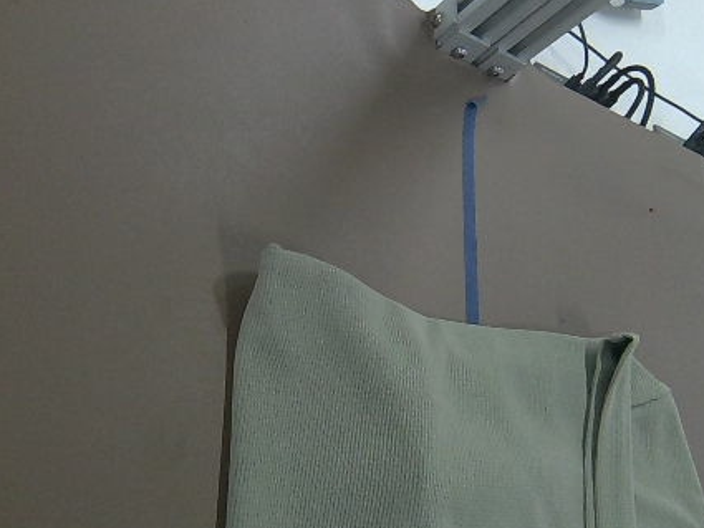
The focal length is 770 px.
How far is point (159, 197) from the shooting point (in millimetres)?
369

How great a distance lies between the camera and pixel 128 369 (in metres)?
0.331

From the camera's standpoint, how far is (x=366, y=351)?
40.5cm

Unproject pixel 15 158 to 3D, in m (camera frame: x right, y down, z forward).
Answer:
(-0.147, -0.046, 0.336)

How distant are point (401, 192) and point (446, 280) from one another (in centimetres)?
5.8

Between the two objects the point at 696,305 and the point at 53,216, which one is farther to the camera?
the point at 696,305

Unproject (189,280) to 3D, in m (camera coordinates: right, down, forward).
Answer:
(-0.077, 0.008, 0.363)

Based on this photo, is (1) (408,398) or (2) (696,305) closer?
(1) (408,398)

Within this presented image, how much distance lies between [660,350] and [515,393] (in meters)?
0.156

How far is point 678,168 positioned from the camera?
65.1 cm

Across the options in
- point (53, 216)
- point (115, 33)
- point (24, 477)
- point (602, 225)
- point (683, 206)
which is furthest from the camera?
point (683, 206)

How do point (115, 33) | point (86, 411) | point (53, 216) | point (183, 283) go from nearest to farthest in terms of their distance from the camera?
point (86, 411)
point (53, 216)
point (183, 283)
point (115, 33)

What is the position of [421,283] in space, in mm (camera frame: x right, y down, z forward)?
(40, 12, 445)

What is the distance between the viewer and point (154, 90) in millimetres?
388

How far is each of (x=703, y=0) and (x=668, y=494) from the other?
76.9 centimetres

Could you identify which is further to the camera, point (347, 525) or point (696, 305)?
point (696, 305)

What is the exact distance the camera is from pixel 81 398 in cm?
31.6

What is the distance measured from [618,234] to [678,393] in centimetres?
12.1

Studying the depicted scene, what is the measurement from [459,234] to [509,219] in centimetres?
5.0

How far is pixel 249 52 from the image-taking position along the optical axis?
43.1cm

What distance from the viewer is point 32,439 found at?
299 millimetres

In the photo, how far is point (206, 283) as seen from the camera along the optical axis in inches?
14.46

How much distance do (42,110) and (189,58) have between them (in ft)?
0.287
